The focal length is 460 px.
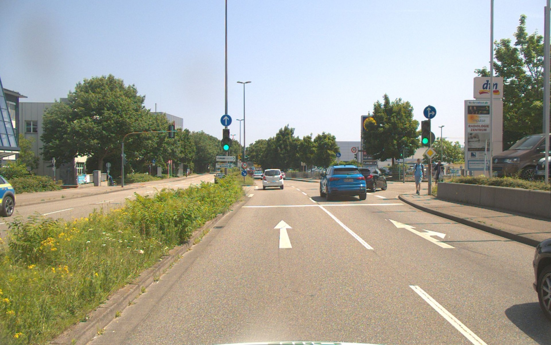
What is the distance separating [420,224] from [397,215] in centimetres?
233

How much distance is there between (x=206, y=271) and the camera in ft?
22.8

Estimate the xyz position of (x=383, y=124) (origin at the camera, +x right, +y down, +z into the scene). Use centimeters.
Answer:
(1060, -438, 4745)

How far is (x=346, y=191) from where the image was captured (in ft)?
69.2

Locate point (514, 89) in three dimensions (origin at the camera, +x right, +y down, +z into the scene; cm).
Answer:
(1343, -437, 2653)

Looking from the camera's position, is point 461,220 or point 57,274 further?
point 461,220

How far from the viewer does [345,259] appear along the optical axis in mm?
7848

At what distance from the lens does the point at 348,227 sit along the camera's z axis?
39.4ft

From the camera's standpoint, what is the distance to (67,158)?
233ft

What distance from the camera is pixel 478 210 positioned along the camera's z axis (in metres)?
14.7

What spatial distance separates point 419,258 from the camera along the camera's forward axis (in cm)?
795

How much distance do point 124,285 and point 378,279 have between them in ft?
11.0

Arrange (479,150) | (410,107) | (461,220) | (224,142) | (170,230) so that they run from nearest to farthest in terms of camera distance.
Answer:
(170,230) → (461,220) → (479,150) → (224,142) → (410,107)

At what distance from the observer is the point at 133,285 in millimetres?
5650

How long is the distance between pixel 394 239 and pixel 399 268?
2.96 metres

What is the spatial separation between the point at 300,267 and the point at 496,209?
1000 cm

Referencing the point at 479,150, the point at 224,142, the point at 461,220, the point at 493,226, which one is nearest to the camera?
the point at 493,226

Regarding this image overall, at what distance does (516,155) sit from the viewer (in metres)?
16.9

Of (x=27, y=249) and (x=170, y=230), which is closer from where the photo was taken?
(x=27, y=249)

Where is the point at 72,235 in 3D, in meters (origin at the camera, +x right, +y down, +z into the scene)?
(-2.90, 0.87, 6.46)

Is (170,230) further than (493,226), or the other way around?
(493,226)

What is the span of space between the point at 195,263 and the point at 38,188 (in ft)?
101

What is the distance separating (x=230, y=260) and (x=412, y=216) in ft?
27.4
